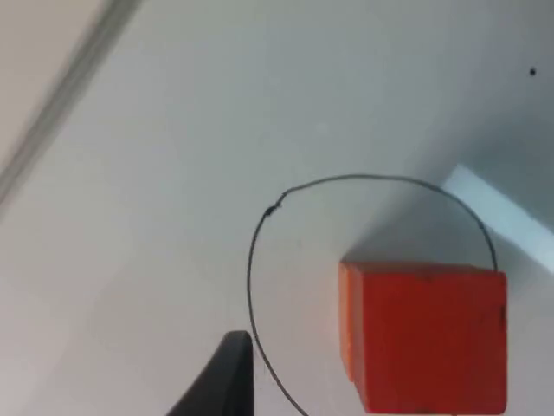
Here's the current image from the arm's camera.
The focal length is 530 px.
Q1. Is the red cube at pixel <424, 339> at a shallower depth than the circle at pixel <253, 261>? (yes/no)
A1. Yes.

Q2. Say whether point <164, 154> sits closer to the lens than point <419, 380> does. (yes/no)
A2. No.

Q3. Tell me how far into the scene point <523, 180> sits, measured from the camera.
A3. 293 mm.

